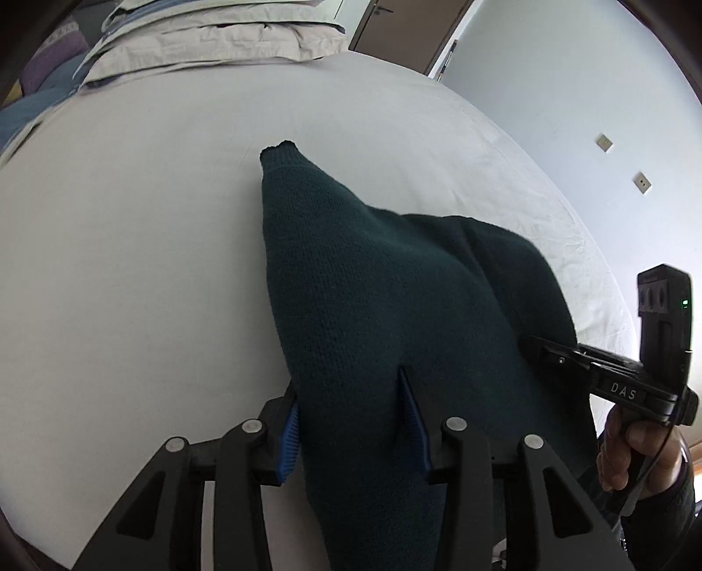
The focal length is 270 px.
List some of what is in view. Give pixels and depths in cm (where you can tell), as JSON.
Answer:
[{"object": "brown door", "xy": [395, 21]}, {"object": "dark green knitted sweater", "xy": [372, 285]}, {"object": "white bed sheet", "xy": [131, 263], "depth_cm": 15.1}]

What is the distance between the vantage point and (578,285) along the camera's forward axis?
391 millimetres

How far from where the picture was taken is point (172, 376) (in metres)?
0.133

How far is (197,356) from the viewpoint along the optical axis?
5.69 inches

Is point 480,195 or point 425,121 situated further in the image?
point 425,121

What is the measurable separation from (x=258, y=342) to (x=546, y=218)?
0.631 metres

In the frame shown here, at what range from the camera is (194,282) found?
16.5 cm

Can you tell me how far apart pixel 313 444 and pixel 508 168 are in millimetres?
731

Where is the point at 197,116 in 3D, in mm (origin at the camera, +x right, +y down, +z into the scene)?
(-208, -264, 261)

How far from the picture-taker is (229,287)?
17.4 cm

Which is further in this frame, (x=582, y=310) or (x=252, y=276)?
(x=582, y=310)

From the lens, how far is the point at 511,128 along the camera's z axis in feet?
4.404

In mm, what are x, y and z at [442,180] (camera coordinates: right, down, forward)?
(142, -193, 363)

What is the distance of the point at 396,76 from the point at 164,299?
103.2cm

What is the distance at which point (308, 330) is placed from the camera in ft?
0.387

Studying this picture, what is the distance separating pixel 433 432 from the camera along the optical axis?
75 millimetres

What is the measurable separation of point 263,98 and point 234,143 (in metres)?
0.178

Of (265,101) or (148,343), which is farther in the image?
(265,101)
